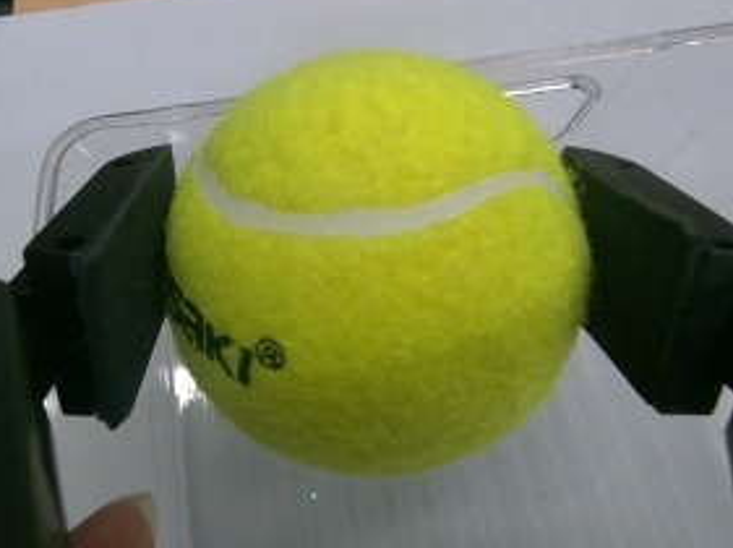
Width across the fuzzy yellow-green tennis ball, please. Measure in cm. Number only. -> 6.7
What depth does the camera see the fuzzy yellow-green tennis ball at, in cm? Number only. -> 7.5
